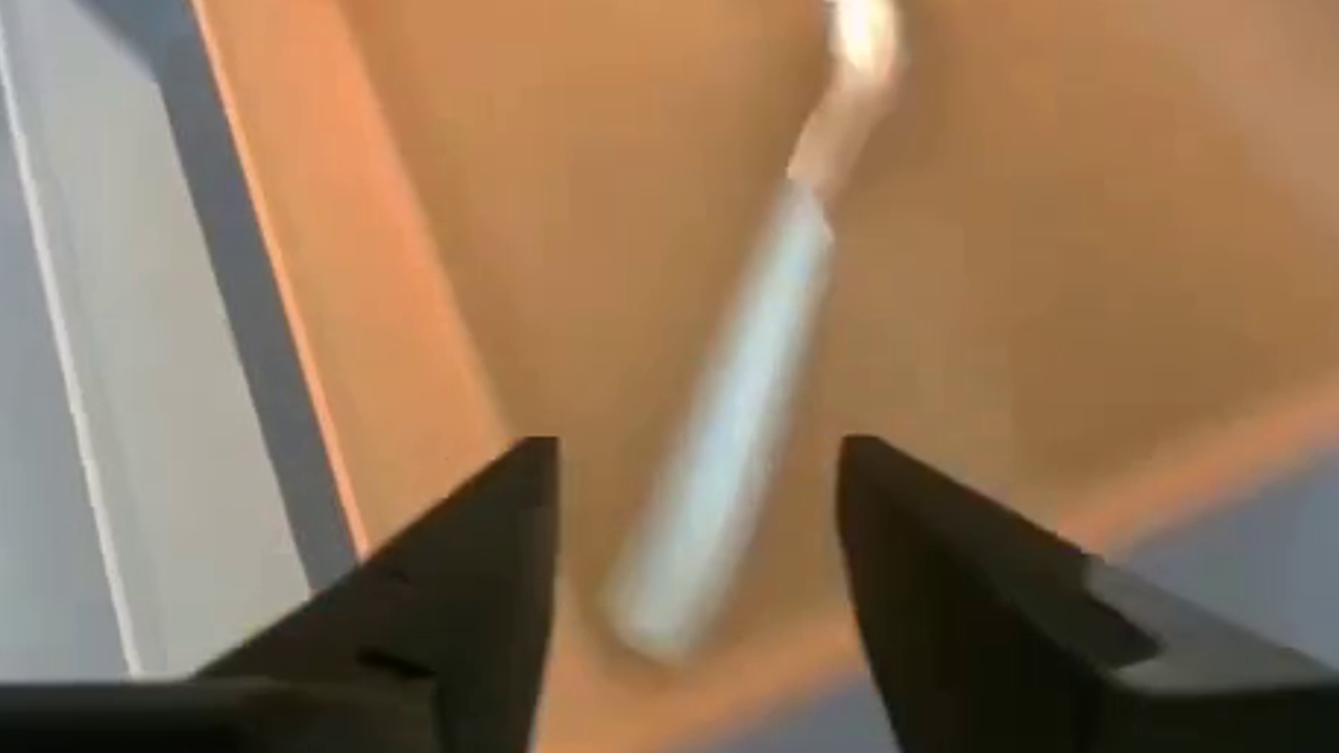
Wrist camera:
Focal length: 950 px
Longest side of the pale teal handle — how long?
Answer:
10.0 cm
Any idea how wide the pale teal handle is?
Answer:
2.0 cm
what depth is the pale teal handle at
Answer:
19.8 cm
